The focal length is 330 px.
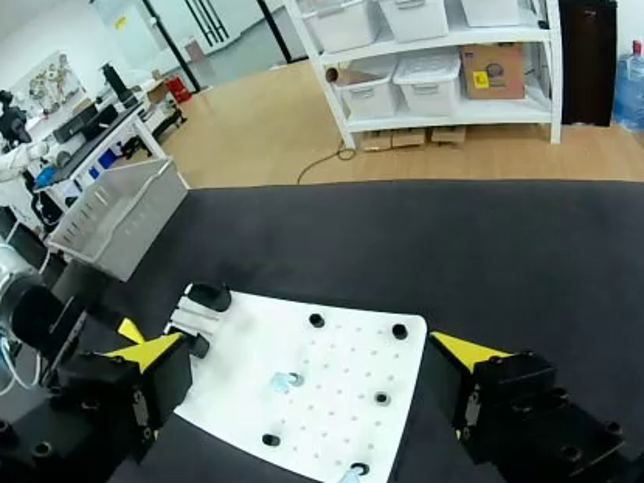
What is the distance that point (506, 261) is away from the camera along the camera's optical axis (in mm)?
280

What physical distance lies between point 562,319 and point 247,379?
29.4 cm

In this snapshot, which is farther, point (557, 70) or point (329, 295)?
point (557, 70)

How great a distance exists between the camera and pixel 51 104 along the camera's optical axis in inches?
113.20

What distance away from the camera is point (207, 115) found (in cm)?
322.5

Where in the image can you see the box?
(121, 210)

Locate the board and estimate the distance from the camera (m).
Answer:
[339,368], 0.271 m

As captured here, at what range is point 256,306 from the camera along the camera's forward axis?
347 mm

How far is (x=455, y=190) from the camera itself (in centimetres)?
35.8

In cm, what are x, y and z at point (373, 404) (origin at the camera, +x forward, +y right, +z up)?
(24.0, 4.1, -13.2)

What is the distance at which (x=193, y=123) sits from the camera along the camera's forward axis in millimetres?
3259

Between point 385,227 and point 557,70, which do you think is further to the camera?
point 557,70

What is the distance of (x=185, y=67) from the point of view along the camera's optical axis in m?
3.747

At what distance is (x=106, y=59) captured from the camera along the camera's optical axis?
3.461 meters

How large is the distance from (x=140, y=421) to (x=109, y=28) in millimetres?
5418

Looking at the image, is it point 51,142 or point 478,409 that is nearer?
point 478,409

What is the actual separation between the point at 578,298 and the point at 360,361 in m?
0.206

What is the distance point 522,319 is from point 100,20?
18.042 feet

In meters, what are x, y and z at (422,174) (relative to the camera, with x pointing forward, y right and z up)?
(1.495, 0.482, 0.315)
